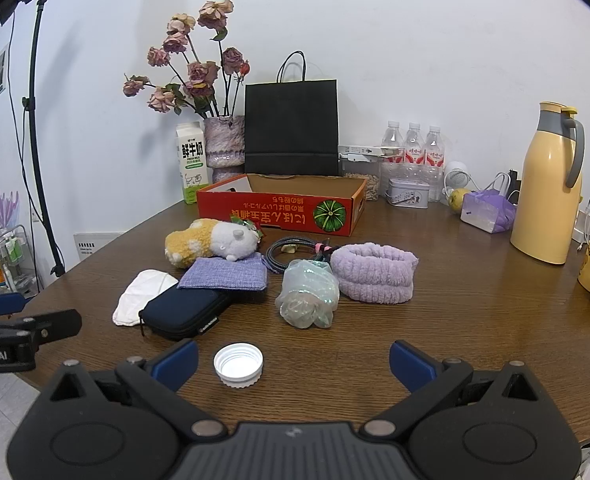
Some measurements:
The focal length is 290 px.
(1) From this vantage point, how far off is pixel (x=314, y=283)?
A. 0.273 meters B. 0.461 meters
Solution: A.
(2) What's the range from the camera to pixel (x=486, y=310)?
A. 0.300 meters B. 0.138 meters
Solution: A.
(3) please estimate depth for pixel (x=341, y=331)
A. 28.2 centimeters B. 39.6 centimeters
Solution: A.
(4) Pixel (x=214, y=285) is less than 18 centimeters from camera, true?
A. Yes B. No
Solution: B.
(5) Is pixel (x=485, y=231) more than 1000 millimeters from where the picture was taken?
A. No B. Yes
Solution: A.
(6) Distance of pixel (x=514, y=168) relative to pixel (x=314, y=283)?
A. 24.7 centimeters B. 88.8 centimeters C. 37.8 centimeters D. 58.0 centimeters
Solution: B.
